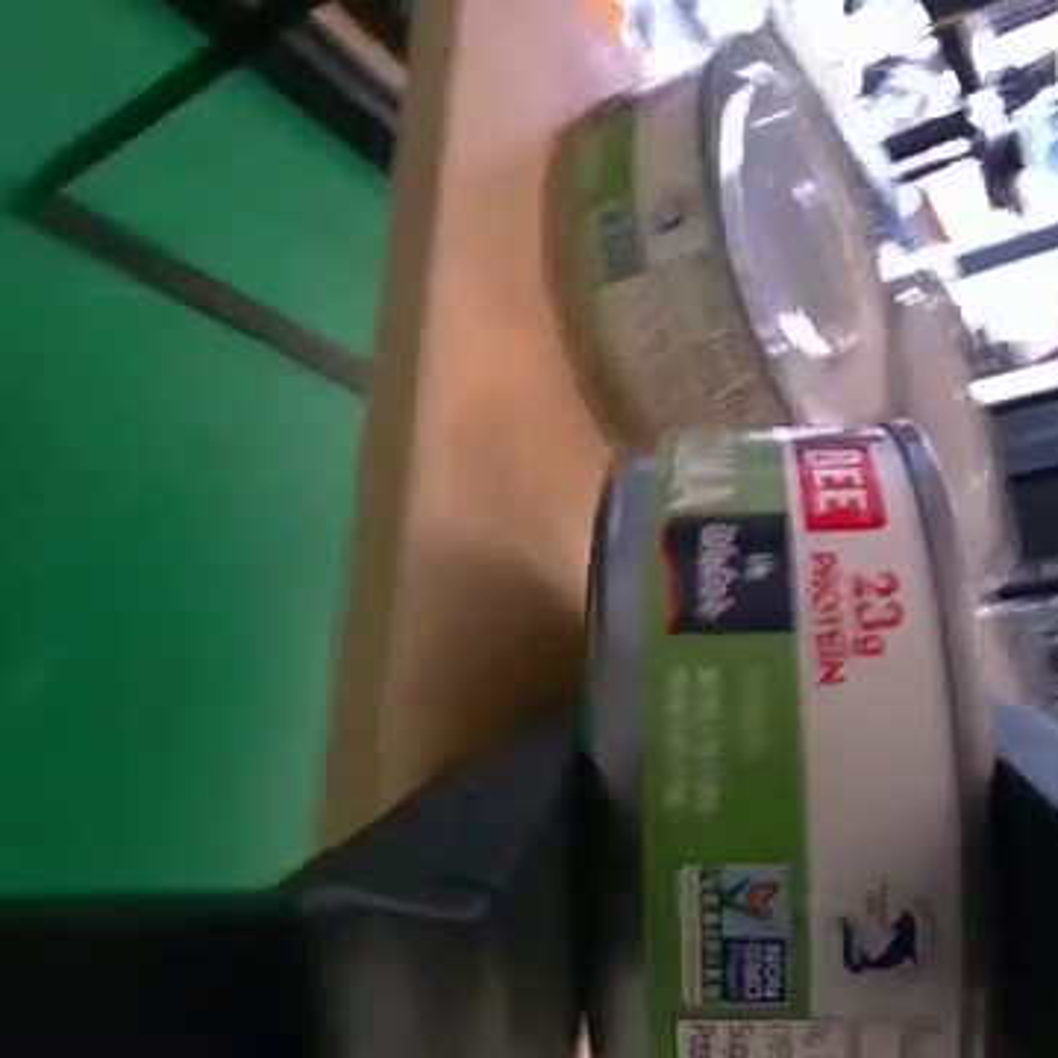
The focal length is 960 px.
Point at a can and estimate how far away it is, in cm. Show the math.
Location: (789, 750)
Endpoints: (583, 740), (988, 740)
Apparent size = 988 − 583 = 405 px
Actual size ≈ 3.3 cm
Distance from the camera = focal length × actual size / apparent size = 960 × 3.3 / 405 = 7.8 cm
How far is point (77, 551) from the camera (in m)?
0.227
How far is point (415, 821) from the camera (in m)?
0.067
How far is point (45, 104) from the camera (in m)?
0.241
